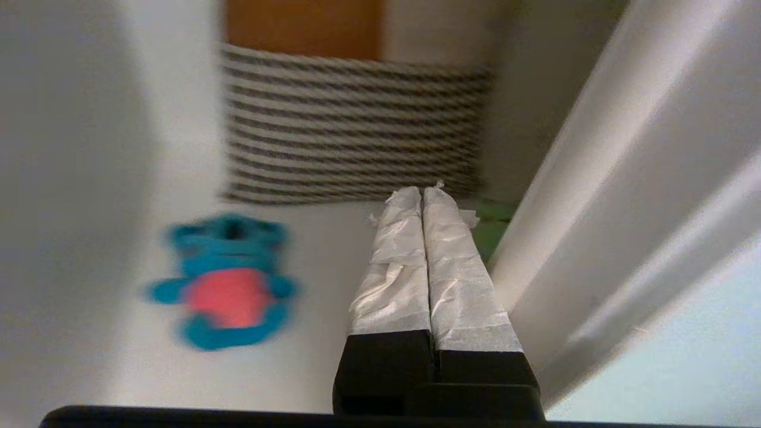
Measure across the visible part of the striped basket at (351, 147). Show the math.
Physical size ≈ 21.0 cm
Opposite edges: (347, 200), (359, 60)
Apparent size = √((359 - 347)² + (200 - 60)²) = 141 px
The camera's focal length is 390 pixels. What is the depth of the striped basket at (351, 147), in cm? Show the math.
Distance from the camera = focal length · physical size / apparent size = 390 · 21.0 / 141 = 58.1 cm
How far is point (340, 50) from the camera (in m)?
0.52
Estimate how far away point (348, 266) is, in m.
0.54
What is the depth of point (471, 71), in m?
0.58
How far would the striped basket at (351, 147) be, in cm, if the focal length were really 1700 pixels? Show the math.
Distance from the camera = focal length · physical size / apparent size = 1700 · 21.0 / 141 = 253.2 cm
